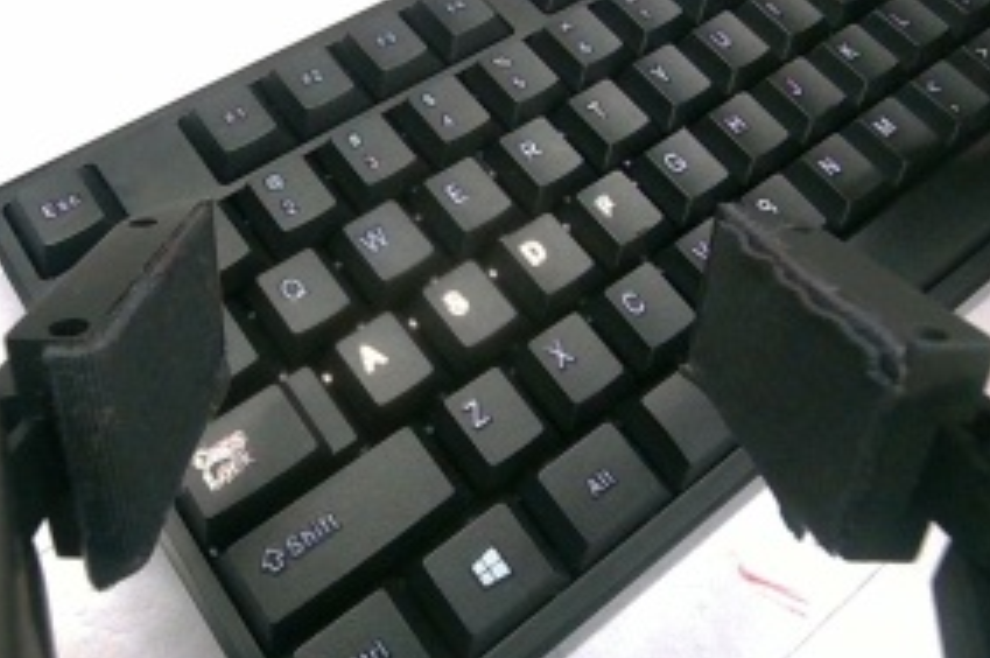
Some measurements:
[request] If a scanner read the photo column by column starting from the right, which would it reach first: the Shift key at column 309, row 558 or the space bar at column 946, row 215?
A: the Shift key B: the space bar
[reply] B
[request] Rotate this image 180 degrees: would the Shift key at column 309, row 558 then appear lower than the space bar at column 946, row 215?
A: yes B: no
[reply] B
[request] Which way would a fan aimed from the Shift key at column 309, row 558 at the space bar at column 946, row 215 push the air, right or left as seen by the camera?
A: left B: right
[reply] B
